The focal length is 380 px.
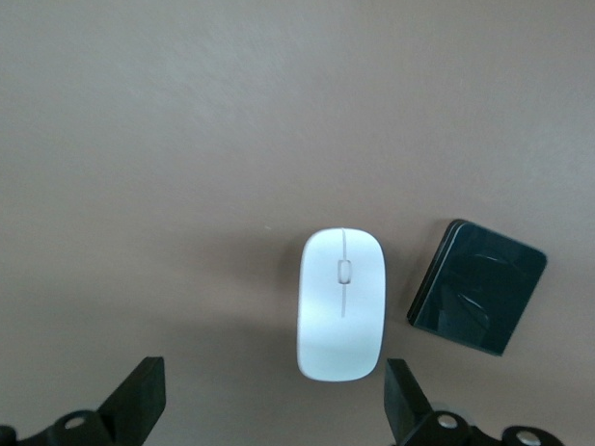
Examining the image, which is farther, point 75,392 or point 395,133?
point 75,392

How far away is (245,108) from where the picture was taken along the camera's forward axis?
0.24 metres

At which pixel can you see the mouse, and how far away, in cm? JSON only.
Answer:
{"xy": [339, 303], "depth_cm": 25.1}

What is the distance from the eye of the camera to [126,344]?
0.885 ft

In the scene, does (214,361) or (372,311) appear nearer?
(372,311)

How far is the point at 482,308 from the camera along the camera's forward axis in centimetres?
25.7

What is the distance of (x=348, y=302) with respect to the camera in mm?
251

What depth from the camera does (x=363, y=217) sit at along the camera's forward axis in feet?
0.86

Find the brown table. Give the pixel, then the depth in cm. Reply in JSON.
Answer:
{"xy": [179, 135], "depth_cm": 24.6}

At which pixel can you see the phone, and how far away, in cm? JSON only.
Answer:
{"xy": [477, 300], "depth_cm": 25.6}

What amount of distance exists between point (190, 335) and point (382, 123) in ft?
0.66

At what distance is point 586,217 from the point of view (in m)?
0.27

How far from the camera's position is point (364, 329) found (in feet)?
0.83

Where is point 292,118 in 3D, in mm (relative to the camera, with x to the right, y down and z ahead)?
(-3, -69, 248)

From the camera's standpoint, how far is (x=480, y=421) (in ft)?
0.97

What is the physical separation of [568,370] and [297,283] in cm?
22.7

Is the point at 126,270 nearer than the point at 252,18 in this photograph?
No

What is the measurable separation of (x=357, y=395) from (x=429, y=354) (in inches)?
2.51

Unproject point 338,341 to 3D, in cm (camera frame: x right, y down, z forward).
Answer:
(2.8, 8.1, 25.3)

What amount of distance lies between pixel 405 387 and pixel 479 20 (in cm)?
23.8
